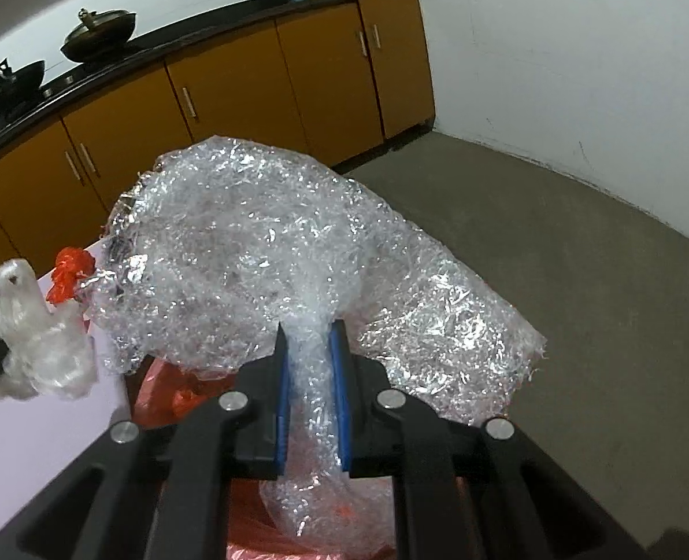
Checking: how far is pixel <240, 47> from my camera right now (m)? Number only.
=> 0.957
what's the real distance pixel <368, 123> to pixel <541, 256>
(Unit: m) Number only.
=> 0.901
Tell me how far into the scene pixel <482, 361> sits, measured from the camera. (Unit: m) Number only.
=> 0.124
